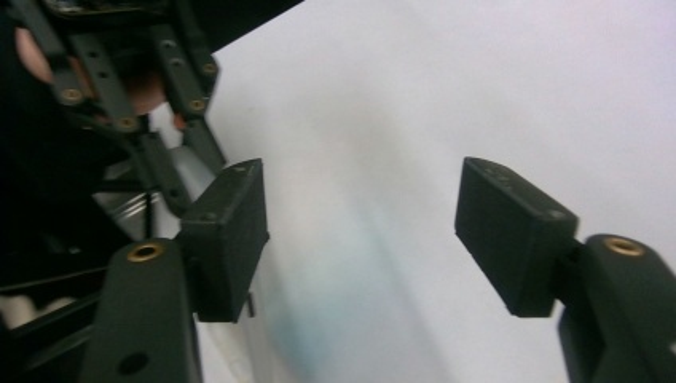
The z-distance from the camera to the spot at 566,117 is 26.0 cm.
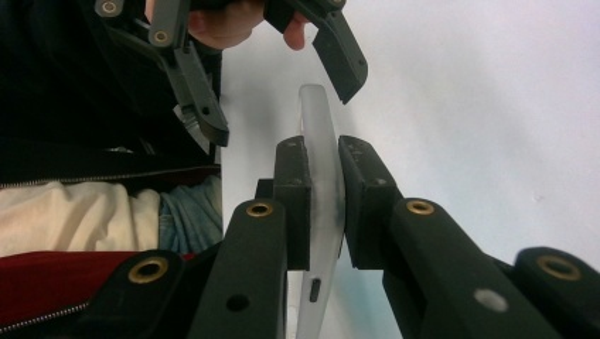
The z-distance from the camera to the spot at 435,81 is 25.6 cm.
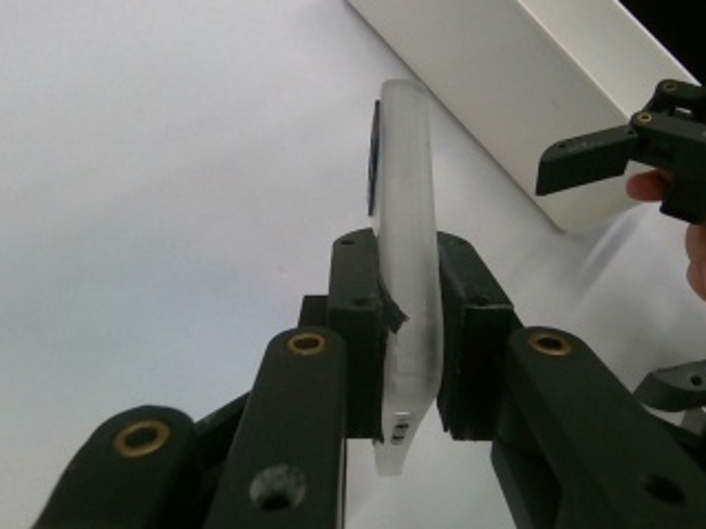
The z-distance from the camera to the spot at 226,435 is 6.7 cm.
